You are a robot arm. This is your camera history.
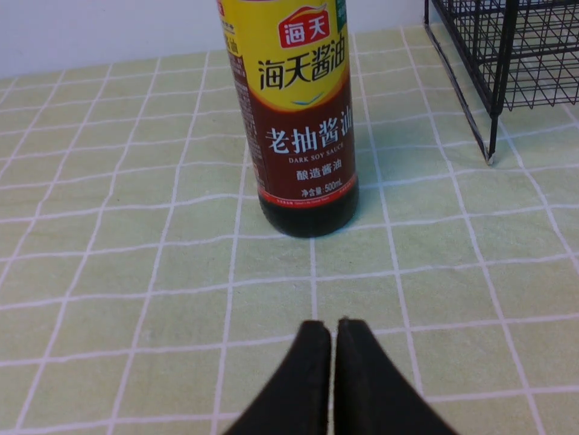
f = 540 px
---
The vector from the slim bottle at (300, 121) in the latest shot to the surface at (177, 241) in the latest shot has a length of 12.6 centimetres.
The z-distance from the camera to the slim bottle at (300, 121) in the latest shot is 28.0 centimetres.
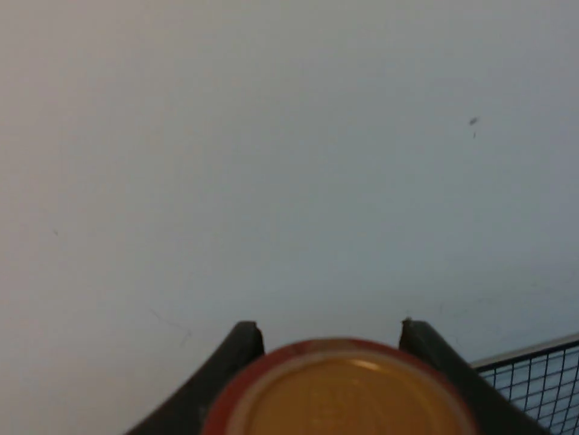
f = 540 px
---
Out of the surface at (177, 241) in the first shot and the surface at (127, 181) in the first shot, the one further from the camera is the surface at (127, 181) in the first shot.
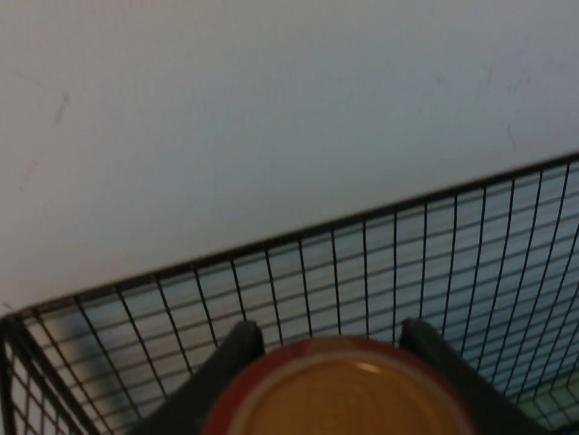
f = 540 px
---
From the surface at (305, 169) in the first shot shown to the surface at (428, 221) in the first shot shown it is 9.2 centimetres.
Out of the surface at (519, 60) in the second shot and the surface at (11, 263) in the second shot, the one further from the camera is the surface at (519, 60) in the second shot.
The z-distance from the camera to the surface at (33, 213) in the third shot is 17.6 centimetres.
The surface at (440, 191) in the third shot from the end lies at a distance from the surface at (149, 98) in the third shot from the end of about 28.7 centimetres.
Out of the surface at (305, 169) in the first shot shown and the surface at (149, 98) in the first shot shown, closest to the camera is the surface at (305, 169) in the first shot shown.
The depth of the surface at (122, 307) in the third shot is 21.0 centimetres.
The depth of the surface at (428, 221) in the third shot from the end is 33.9 centimetres.
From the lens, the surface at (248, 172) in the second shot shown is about 24.3 centimetres away.
